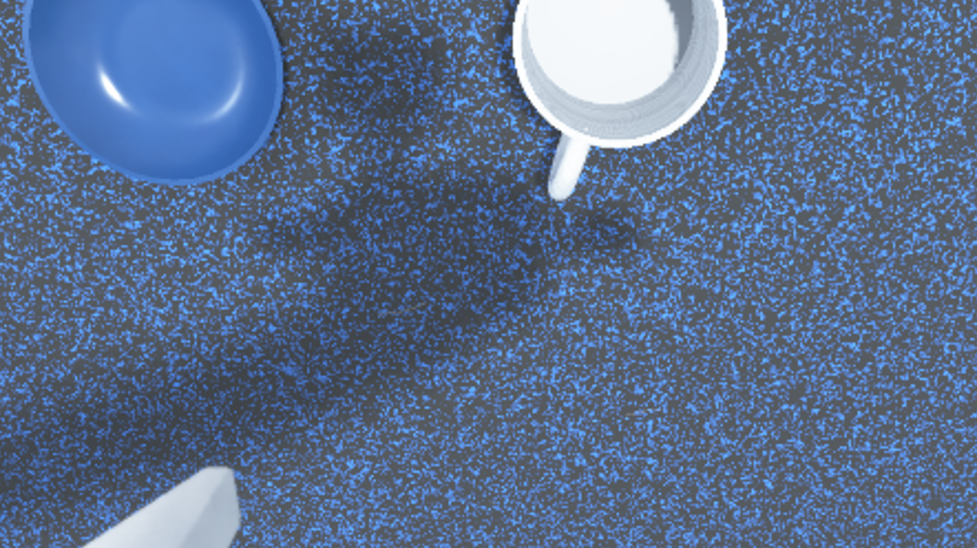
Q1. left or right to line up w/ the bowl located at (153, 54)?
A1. Left.

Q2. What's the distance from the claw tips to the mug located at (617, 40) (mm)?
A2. 335 millimeters.

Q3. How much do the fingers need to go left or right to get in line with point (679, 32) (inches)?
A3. 2 inches to the right.

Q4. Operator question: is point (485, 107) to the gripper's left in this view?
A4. Yes.

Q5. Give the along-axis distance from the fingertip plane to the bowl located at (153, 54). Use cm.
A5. 34 centimeters.

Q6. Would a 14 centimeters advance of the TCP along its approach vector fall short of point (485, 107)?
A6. Yes.

